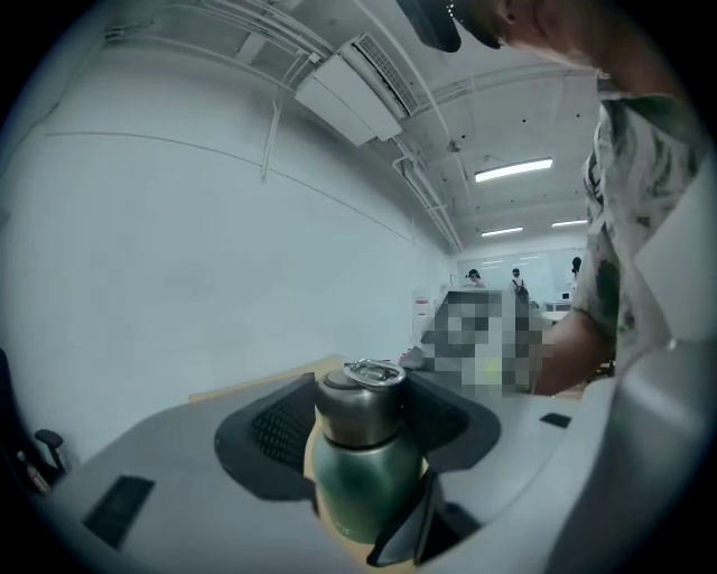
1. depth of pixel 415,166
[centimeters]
roughly 184.5 centimeters
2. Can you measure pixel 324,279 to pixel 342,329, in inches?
roughly 18.2 inches
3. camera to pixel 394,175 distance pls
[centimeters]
roughly 275.7 centimeters
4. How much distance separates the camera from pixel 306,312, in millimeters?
roughly 1196 millimeters
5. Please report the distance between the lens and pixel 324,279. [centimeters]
roughly 135.7 centimeters
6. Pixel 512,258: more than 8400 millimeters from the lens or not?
nope
